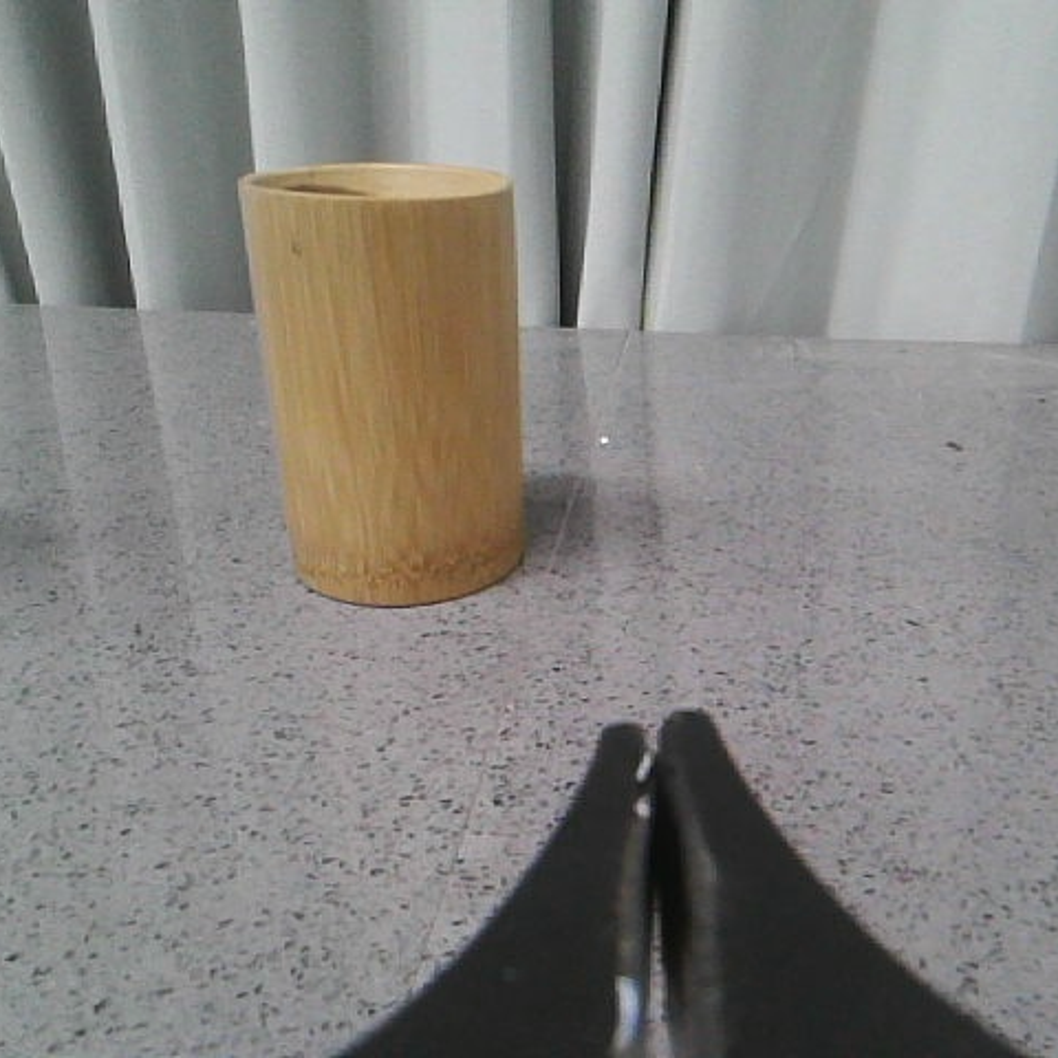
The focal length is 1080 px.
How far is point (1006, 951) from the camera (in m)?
0.225
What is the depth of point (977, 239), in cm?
65.6
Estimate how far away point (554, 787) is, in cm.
26.9
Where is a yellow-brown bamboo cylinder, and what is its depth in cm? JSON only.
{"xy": [380, 263], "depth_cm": 30.1}
